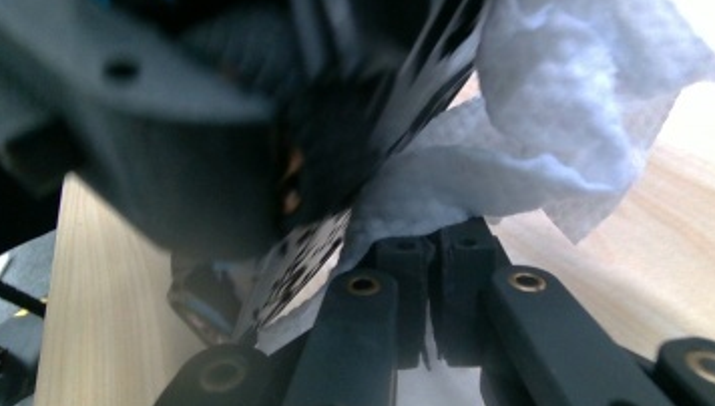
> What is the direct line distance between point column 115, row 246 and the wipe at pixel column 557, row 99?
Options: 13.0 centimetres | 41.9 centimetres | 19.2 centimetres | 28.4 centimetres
28.4 centimetres
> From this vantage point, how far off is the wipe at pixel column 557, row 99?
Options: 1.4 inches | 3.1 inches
3.1 inches
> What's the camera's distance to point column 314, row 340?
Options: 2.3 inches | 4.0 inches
2.3 inches
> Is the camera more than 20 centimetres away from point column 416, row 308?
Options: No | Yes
No
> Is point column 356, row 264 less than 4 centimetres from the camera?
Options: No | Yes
No
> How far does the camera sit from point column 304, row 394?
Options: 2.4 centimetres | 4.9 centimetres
4.9 centimetres
